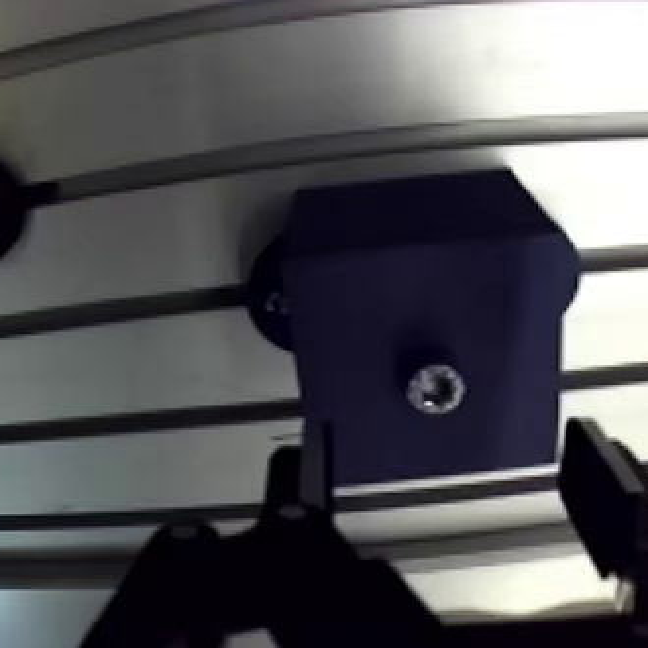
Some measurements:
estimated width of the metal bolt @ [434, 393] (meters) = 0.015
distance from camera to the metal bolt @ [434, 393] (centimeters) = 20.5
